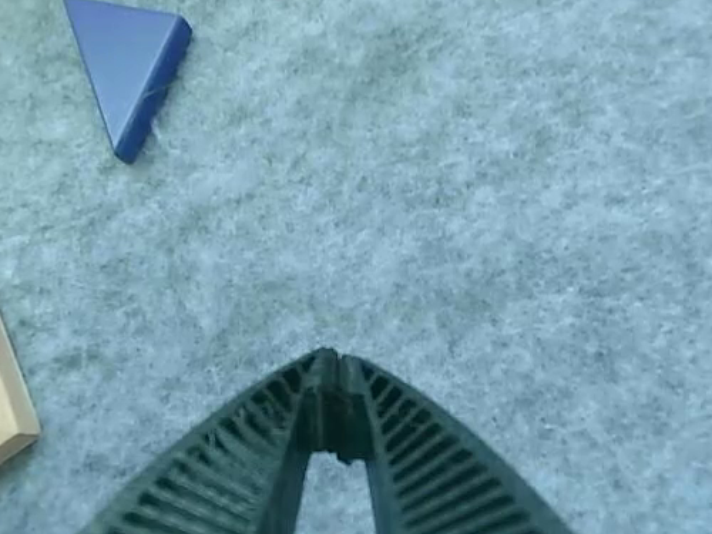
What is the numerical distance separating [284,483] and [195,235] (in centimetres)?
9.7

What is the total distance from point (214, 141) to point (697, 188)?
128mm

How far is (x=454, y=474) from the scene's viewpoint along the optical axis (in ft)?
0.305

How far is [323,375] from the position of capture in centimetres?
11.6

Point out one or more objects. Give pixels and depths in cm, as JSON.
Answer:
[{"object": "blue triangle", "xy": [124, 63], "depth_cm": 19.2}]

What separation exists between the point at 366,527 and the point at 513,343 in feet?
0.173

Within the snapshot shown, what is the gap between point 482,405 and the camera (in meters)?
0.147

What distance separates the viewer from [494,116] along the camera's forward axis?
16.6 cm

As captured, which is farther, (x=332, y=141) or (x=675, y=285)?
(x=332, y=141)

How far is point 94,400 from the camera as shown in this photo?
0.568 ft

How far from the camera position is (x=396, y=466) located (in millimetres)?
95

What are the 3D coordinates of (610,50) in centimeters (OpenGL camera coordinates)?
(6.5, 5.6, -16.2)

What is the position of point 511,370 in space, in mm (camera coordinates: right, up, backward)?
(36, -24, -147)

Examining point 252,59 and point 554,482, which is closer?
point 554,482

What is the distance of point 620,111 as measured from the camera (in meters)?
0.157

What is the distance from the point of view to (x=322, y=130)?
17.8cm

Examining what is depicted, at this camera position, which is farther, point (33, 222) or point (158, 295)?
point (33, 222)
